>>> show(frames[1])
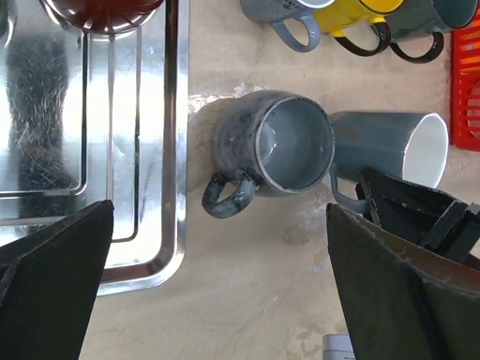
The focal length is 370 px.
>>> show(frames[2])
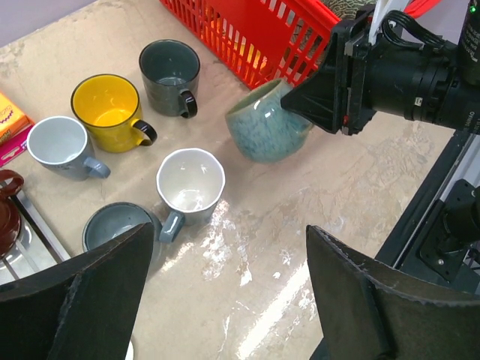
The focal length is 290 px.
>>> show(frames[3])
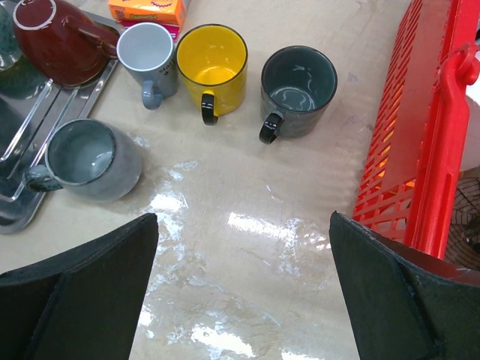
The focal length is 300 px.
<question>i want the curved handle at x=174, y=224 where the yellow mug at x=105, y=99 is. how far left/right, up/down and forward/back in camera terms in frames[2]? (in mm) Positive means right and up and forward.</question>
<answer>-130, 176, 102</answer>
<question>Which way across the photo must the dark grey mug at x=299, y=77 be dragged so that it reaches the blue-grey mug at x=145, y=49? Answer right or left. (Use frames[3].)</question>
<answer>left</answer>
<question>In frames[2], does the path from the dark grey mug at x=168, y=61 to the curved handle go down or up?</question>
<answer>down</answer>
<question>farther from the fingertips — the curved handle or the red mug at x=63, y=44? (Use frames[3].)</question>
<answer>red mug</answer>
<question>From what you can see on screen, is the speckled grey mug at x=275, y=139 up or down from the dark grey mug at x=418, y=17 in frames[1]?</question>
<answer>down</answer>
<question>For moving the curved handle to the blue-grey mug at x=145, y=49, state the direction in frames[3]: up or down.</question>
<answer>up</answer>
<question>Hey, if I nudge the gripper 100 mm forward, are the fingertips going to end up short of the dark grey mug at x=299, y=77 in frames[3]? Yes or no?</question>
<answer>yes</answer>
